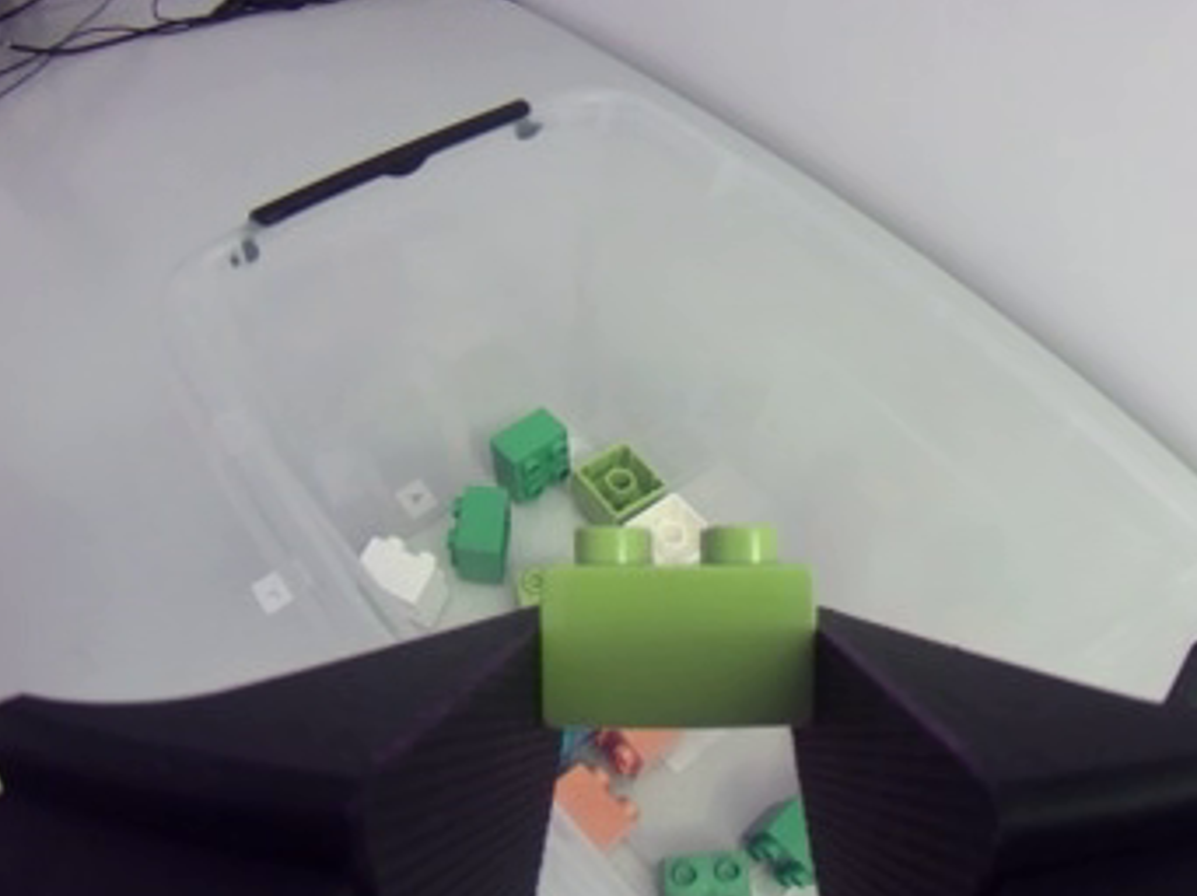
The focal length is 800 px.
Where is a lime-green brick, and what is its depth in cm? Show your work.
Position in the image: (666, 645)
Edges: (540, 628), (813, 628)
Size in the image = 813 - 540 = 273 px
True size ~ 3.2 cm
Depth = focal length * true size / size in the image = 800 * 3.2 / 273 = 9.4 cm
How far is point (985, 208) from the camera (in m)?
0.501
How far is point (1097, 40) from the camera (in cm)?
38.4
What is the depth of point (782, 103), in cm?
57.9
